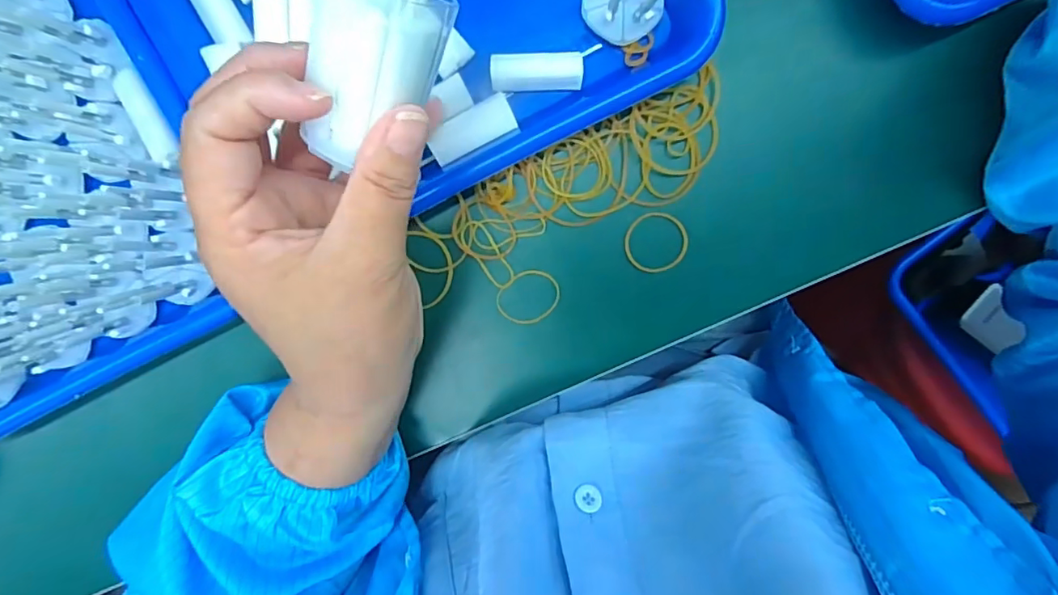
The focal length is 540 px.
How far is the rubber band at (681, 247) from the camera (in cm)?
29.1
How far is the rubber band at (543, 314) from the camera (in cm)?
29.7
